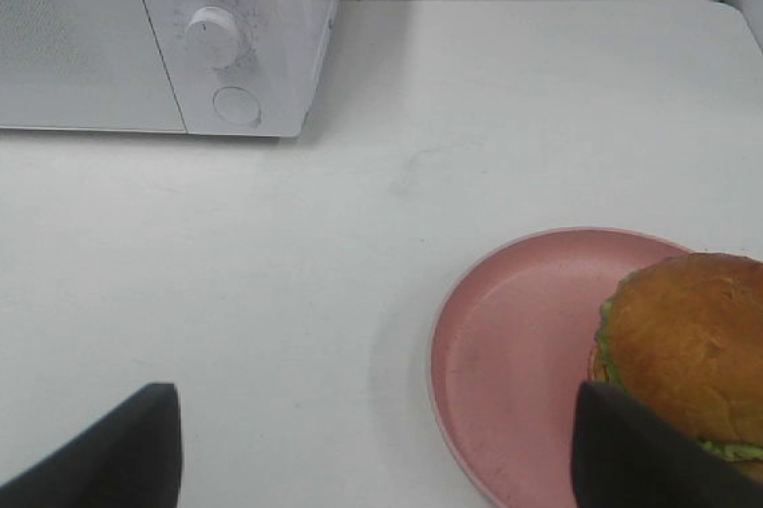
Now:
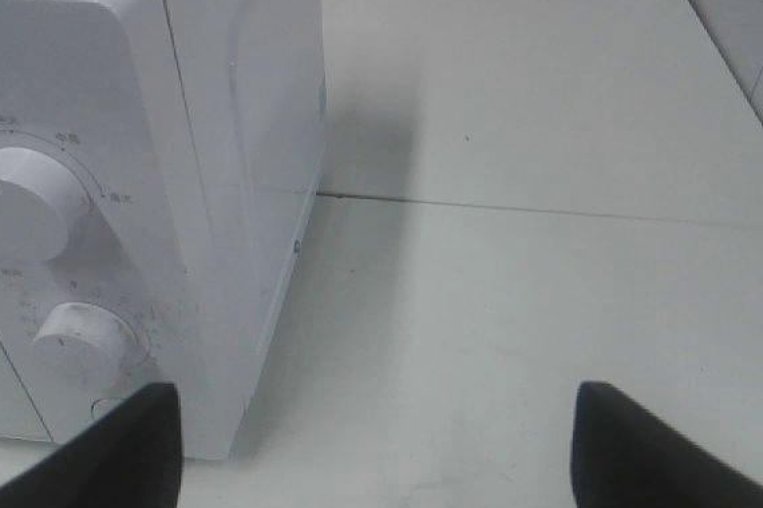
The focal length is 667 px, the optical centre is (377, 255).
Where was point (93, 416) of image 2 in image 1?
[214, 106]
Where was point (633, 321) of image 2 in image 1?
[575, 60]
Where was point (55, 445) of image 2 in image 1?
[185, 144]
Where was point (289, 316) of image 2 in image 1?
[329, 71]
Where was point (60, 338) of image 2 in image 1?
[204, 24]
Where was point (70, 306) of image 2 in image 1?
[206, 9]
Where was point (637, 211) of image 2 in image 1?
out of view
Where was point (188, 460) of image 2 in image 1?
[272, 147]
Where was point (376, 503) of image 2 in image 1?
[395, 161]
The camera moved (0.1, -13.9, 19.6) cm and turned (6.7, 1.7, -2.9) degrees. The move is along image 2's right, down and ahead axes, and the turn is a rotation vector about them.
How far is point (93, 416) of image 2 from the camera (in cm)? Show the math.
In image 1: (214, 106)
Lens distortion: small
With the camera's turn undone = (214, 106) rotated by (-6.7, -1.7, 2.9) degrees = (202, 177)
Parallax in y = 177 - 416 = -239 px
Pixels from centre = 177 - 255 = -78 px
Depth = (focal length * move down - pixels from centre * move ahead) / parallax = (667 * (-13.9) - (-78) * 19.6) / (-239) = (-9271.3 - (-1528.8)) / (-239) = -7742.5 / (-239) = 32.4 cm
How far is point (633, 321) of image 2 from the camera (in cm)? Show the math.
In image 1: (575, 60)
Lens distortion: small
With the camera's turn undone = (575, 60) rotated by (-6.7, -1.7, 2.9) degrees = (556, 153)
Parallax in y = 153 - 321 = -168 px
Pixels from centre = 153 - 255 = -102 px
Depth = (focal length * move down - pixels from centre * move ahead) / parallax = (667 * (-13.9) - (-102) * 19.6) / (-168) = (-9271.3 - (-1999.2)) / (-168) = -7272.1 / (-168) = 43.3 cm
